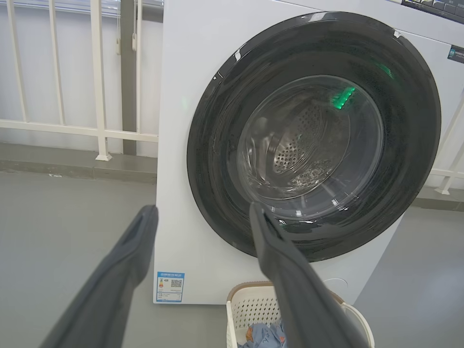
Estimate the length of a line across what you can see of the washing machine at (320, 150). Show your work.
Real size: about 50.2 cm
Edges: (158, 148), (435, 153)
Size in the image = sqrt((435 - 158)^2 + (153 - 148)^2) = 277 px
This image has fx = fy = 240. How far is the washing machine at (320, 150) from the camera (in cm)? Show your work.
Depth = focal length * real size / size in the image = 240 * 50.2 / 277 = 43.5 cm
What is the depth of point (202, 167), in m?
0.426
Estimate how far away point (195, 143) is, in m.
0.405
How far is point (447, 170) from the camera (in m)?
1.320
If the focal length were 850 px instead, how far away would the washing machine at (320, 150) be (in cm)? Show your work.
Depth = focal length * real size / size in the image = 850 * 50.2 / 277 = 154.0 cm
